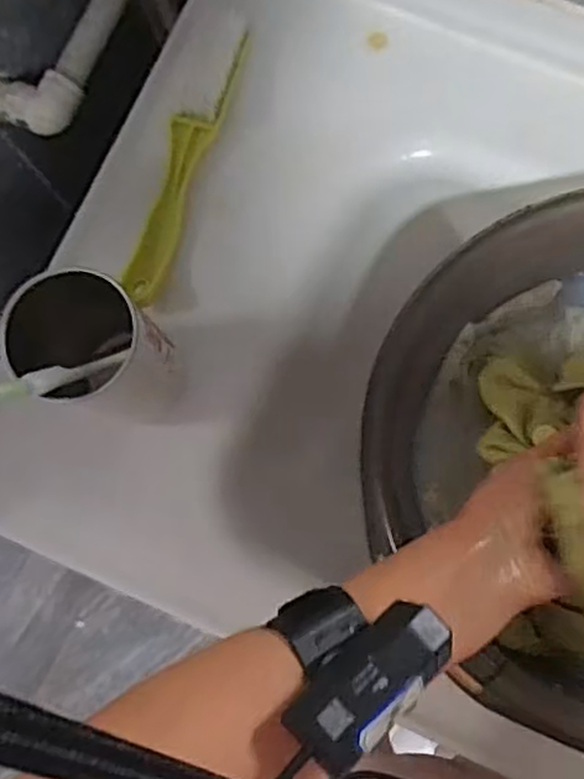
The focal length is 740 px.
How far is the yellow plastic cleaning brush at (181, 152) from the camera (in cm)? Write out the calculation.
Edges: (244, 32), (144, 308)
Actual span parallel to the image plane ≈ 21.3 cm
Span in the image = √((244 − 144)² + (308 − 32)²) = 294 px
Distance from the camera = focal length × actual span ÷ span in the image = 740 × 21.3 ÷ 294 = 53.6 cm
